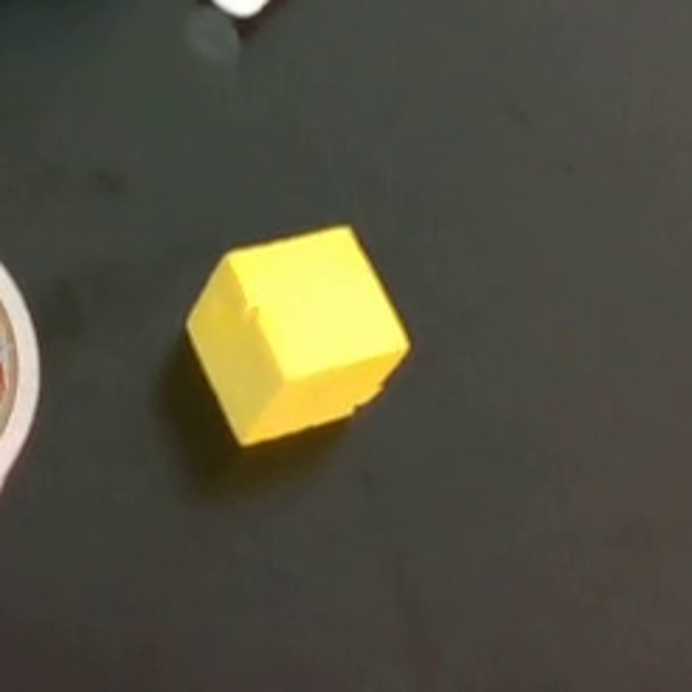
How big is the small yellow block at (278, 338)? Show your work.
Physical size ≈ 4.7 cm
Opposite edges: (205, 373), (383, 289)
Apparent size = √((383 - 205)² + (373 - 289)²) = 197 px
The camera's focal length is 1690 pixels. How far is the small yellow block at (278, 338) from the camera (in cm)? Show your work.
Distance = focal length × physical size / apparent size = 1690 × 4.7 / 197 = 40.3 cm
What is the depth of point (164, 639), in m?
0.368
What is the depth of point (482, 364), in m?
0.435
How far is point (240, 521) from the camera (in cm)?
39.0
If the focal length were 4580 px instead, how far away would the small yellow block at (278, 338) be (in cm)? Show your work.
Distance = focal length × physical size / apparent size = 4580 × 4.7 / 197 = 109.3 cm
